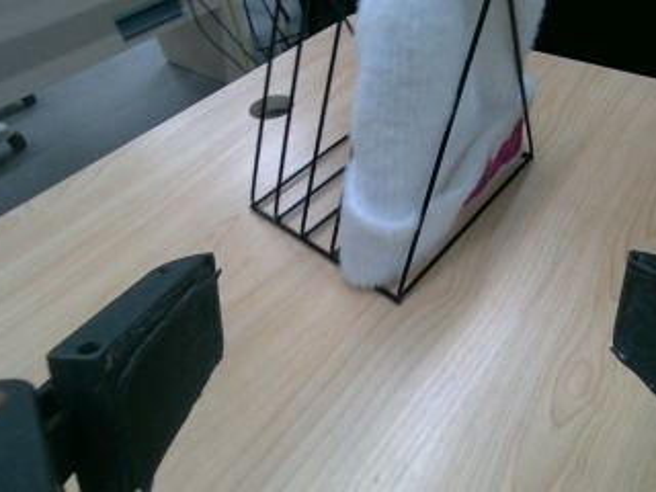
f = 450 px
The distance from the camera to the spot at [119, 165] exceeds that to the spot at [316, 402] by 195mm.
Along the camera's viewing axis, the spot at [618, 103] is 408mm out.
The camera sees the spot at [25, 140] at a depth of 1662mm.
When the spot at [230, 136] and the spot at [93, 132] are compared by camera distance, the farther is the spot at [93, 132].
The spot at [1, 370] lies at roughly 315mm from the camera.
